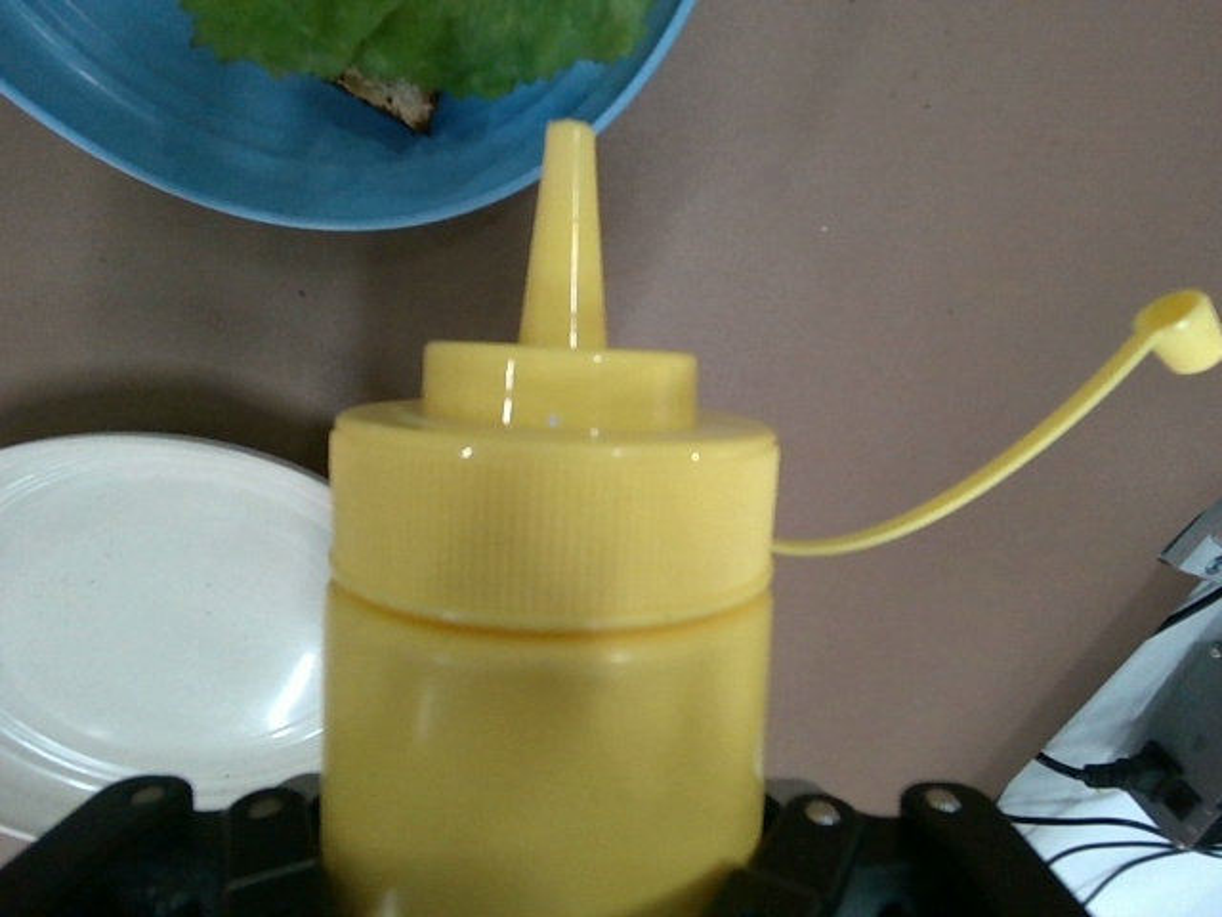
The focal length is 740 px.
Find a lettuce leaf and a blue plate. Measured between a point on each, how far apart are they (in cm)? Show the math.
Lettuce leaf: pixel (451, 46), depth ≈ 17.8 cm
Blue plate: pixel (239, 142), depth ≈ 19.2 cm
Gap in the image plane ≈ 6.1 cm
Depth gap = 19.2 - 17.8 = 1.4 cm
Total distance = √(gap in the image plane² + depth gap²) = √(6.1² + 1.4²) = 6.3 cm
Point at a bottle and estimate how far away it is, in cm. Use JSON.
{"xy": [548, 602], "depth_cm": 7.9}
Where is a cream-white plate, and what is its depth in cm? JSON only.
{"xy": [163, 558], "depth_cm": 25.5}
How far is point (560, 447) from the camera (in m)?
0.075
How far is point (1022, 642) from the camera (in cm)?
39.3
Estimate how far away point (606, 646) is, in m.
0.081
